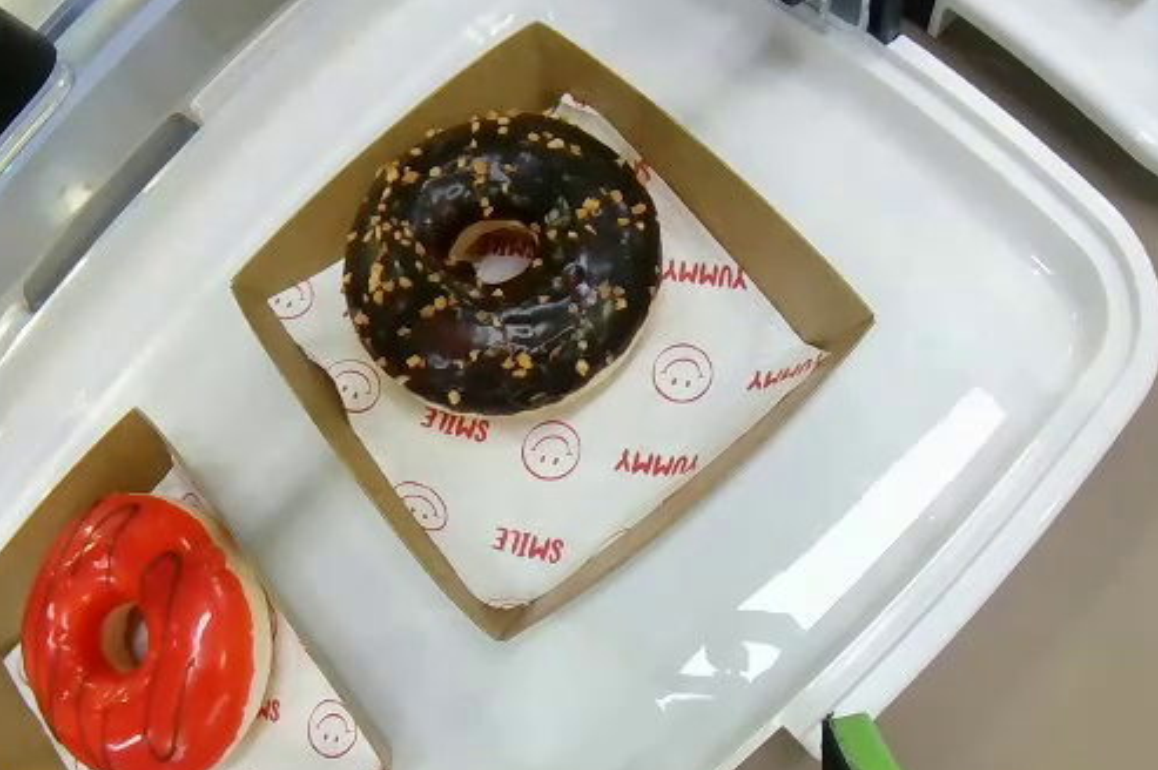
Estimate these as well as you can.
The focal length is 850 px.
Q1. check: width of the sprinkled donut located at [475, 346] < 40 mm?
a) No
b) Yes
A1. a

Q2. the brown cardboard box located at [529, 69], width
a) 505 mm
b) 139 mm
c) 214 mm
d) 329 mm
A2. b

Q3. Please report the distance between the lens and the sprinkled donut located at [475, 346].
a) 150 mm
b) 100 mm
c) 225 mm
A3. c

